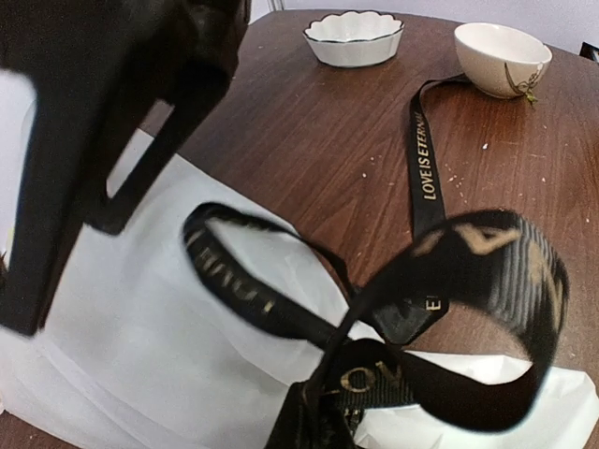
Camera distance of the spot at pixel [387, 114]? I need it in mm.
307 mm
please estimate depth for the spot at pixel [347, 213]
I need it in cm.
24.4 cm
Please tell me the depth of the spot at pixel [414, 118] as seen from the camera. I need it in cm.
29.2 cm
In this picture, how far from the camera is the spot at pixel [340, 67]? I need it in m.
0.384 m
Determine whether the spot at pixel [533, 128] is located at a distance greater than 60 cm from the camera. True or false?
false
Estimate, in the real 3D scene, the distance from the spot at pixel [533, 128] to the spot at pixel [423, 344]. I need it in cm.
25.9 cm
